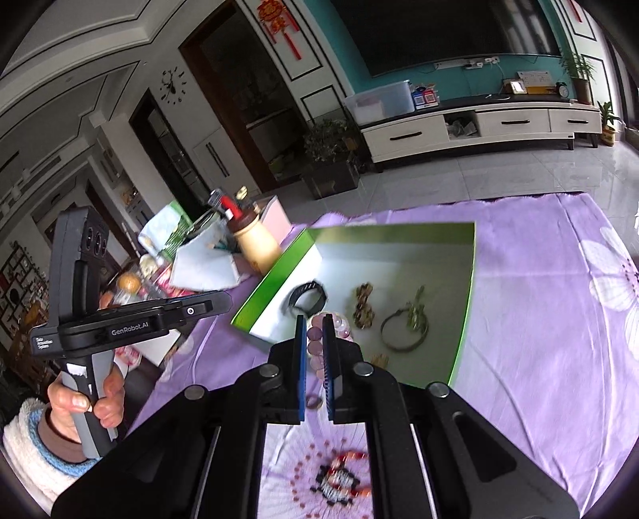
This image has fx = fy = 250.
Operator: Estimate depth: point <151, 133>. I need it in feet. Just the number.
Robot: 9.6
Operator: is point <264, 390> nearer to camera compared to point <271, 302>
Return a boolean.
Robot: True
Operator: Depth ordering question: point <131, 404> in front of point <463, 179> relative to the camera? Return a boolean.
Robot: True
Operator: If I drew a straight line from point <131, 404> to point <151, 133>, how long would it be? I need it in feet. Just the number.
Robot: 13.6
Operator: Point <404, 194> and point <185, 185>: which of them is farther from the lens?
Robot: point <185, 185>
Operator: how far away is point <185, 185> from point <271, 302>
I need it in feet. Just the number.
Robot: 13.0
